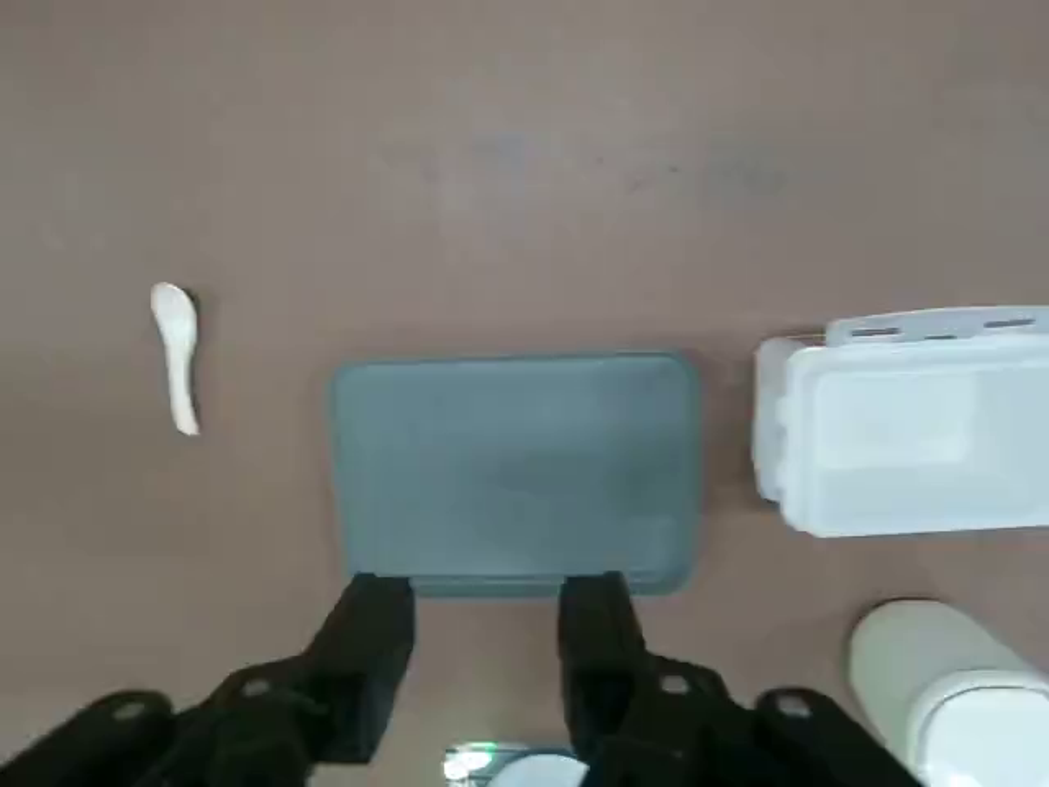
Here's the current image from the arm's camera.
Input: The lid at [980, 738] stays where it is. Does the grey tray at [497, 476] need to move up or down in the image to get there?
A: up
B: down
Output: B: down
Input: To bring the grey tray at [497, 476] to the lid, is the motion to the right or to the left in the image?
A: right
B: left
Output: A: right
Input: Does the grey tray at [497, 476] come in wider than 0.4 metres?
A: Yes
B: No
Output: B: No
